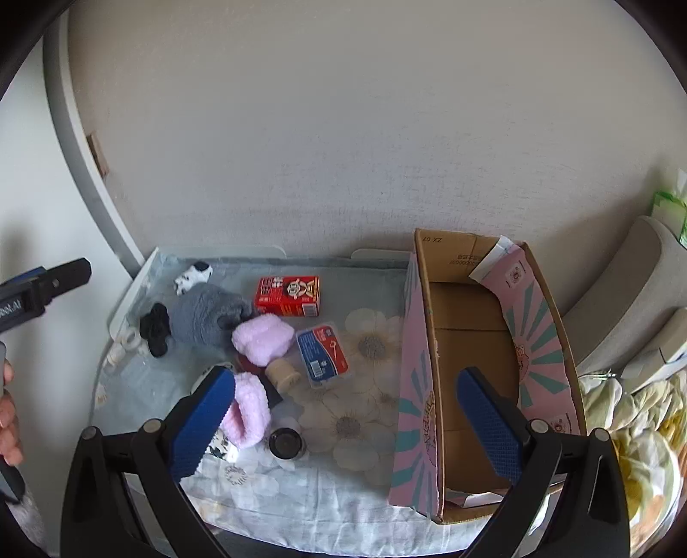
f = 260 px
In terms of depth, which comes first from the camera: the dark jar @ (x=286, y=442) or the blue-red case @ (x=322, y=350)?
The dark jar
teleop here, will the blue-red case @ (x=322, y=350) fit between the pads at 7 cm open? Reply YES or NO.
YES
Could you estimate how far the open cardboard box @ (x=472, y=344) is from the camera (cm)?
32.1 cm
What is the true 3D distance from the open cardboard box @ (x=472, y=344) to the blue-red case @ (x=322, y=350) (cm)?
20.2 cm
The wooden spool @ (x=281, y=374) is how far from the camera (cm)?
28.2 cm
